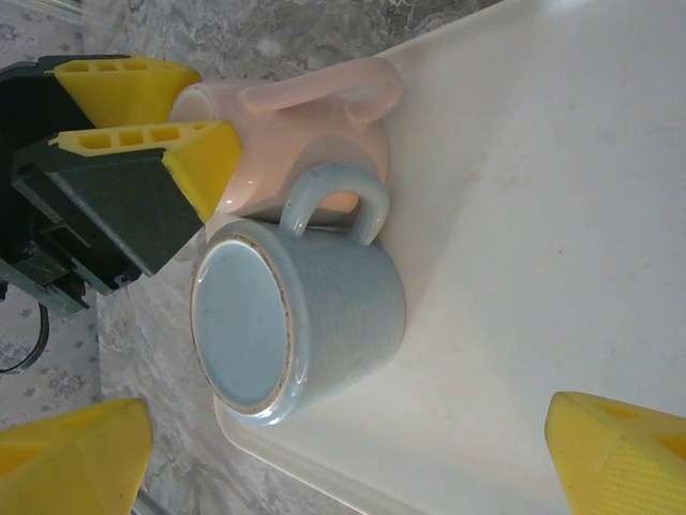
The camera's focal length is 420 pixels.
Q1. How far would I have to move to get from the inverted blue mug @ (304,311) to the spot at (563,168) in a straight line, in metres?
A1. 0.13

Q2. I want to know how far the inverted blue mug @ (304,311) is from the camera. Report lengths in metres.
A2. 0.18

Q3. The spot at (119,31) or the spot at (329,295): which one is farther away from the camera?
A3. spot at (119,31)

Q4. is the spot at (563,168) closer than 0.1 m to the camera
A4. No.

